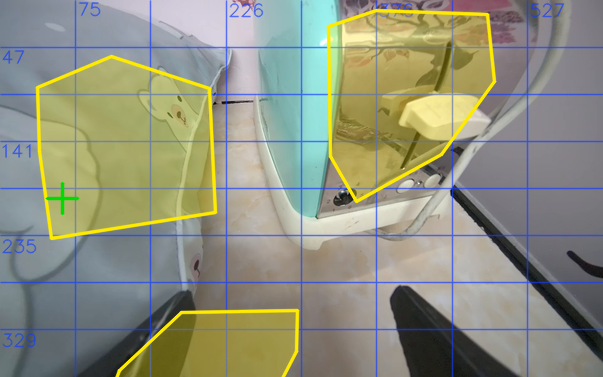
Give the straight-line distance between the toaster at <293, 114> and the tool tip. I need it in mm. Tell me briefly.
Distance from the claw tips to the toaster at <293, 114> is estimated at 101 mm.

